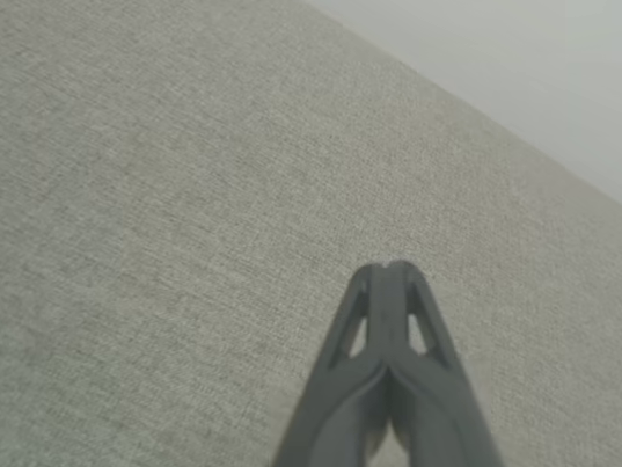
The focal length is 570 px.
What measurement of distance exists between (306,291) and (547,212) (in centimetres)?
20.7

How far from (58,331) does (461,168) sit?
9.60 inches

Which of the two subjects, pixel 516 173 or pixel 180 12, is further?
pixel 516 173

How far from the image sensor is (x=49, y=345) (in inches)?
7.19

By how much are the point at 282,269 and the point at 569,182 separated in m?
0.280

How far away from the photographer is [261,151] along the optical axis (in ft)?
0.898

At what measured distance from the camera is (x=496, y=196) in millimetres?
341

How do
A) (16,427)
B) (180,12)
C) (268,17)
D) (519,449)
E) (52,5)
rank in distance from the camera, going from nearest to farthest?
(16,427) < (519,449) < (52,5) < (180,12) < (268,17)

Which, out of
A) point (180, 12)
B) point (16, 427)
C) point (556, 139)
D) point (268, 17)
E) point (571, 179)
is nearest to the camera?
point (16, 427)

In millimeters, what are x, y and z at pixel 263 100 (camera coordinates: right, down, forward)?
(-23, -68, 303)

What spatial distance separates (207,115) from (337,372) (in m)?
0.212

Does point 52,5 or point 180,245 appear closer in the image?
point 180,245

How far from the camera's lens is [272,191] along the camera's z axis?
10.19 inches

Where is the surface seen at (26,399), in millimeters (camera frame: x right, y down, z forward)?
(-78, 46, 172)

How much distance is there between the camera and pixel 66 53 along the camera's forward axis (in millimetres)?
266

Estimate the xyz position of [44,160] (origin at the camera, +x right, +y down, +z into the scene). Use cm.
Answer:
(-9.4, -2.6, 22.3)

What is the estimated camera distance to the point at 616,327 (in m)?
0.302

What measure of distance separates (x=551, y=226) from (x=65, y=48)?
282 mm

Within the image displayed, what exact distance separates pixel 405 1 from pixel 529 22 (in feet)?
0.429

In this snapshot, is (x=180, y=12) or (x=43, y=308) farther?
(x=180, y=12)

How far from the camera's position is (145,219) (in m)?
0.223

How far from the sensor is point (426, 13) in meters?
0.587

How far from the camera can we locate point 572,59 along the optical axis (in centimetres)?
56.6
